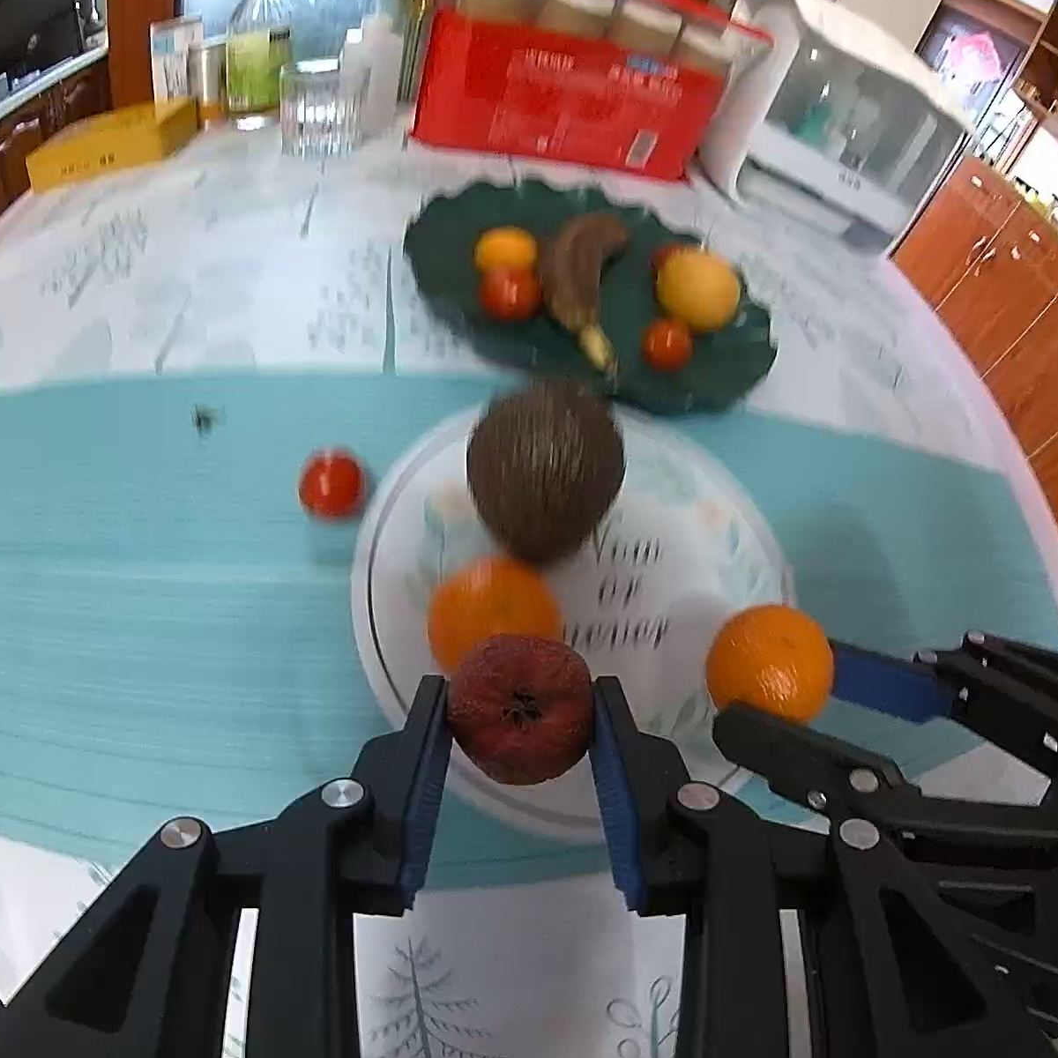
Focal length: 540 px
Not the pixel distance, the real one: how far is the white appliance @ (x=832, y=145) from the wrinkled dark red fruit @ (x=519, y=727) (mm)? 649 mm
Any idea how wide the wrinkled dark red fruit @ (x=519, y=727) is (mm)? 29 mm
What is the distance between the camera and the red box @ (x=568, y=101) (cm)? 35.7 cm
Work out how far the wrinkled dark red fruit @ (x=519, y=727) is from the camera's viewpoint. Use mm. 103 mm
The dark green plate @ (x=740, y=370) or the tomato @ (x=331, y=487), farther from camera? The dark green plate
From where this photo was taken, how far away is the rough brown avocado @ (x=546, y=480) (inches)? 7.2 in
